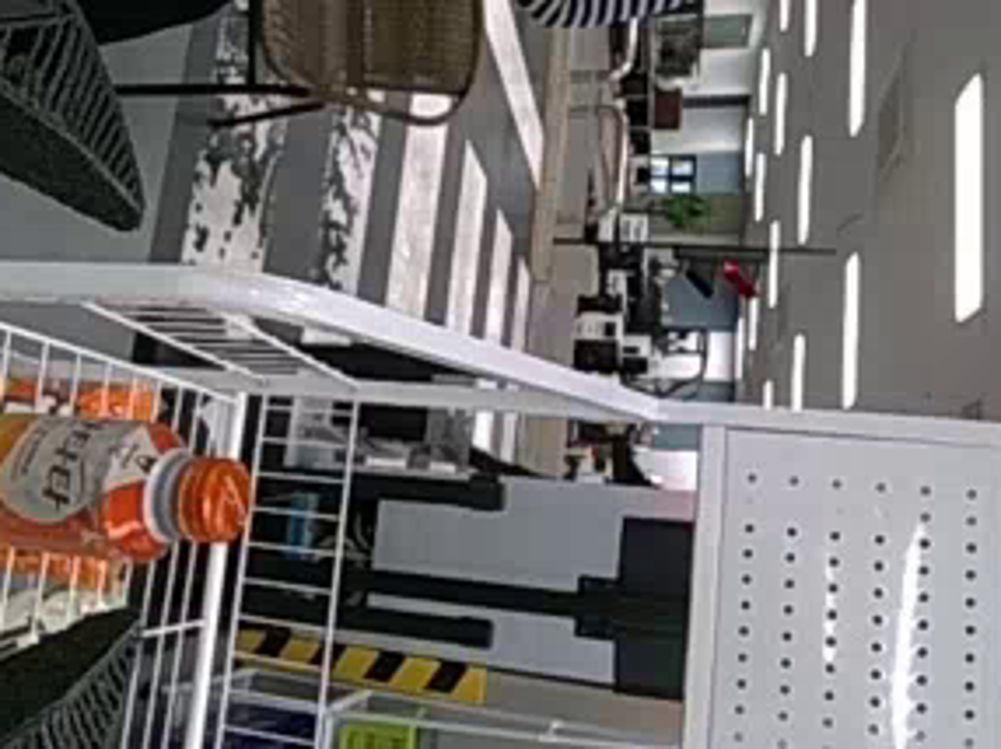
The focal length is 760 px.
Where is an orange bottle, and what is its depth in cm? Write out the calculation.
Pixel: (71, 484)
Opposite edges: (92, 556), (108, 420)
Size in the image = sqrt((108 - 92)^2 + (556 - 420)^2) = 137 px
True size: about 6.0 cm
Distance from the camera = focal length * true size / size in the image = 760 * 6.0 / 137 = 33.3 cm
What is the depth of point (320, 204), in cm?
268.6
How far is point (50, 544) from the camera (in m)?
0.337
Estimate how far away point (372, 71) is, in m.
1.828
